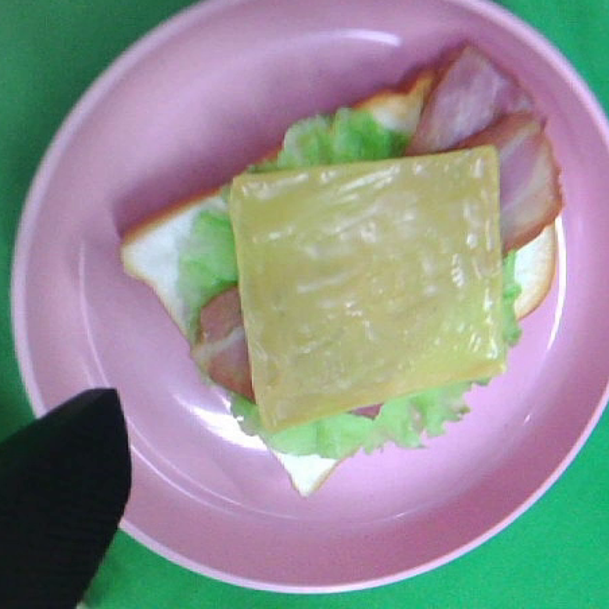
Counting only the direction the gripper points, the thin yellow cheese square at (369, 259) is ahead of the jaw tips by 99mm.
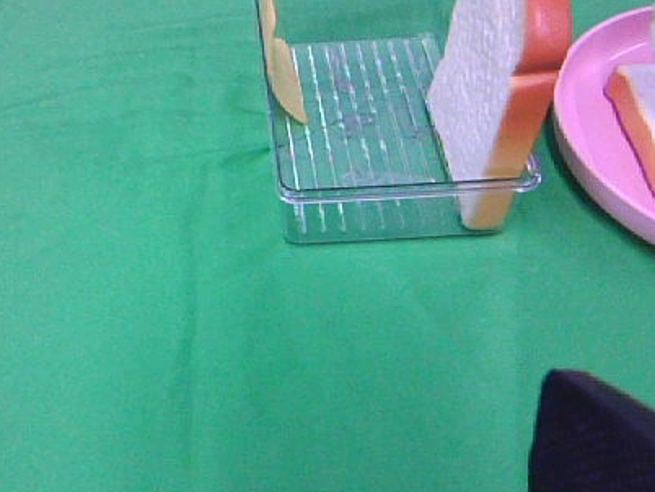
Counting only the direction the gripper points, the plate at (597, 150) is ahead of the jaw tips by 356mm.
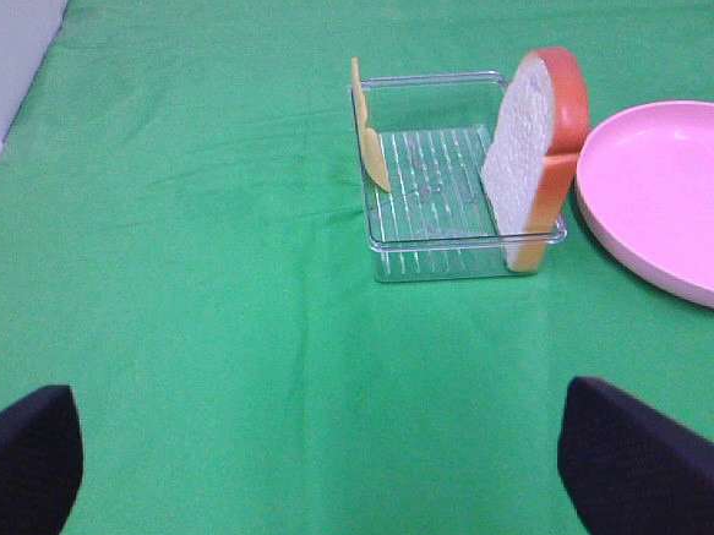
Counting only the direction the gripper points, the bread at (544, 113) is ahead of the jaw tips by 270mm.
